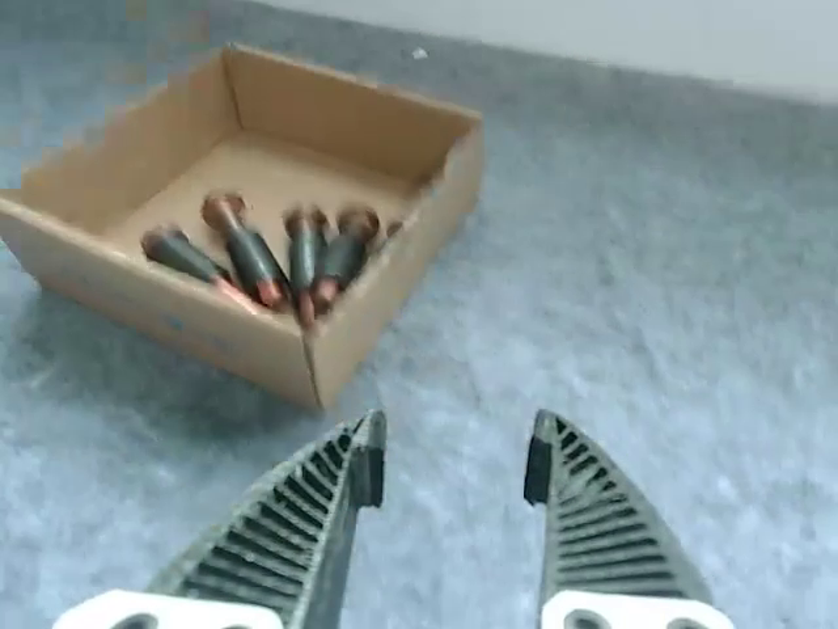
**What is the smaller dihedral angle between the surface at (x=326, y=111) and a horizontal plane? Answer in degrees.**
89

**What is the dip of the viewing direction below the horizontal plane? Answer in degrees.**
49

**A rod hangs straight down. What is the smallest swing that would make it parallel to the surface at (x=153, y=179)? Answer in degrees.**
0

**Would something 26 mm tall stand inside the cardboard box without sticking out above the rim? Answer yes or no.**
Yes

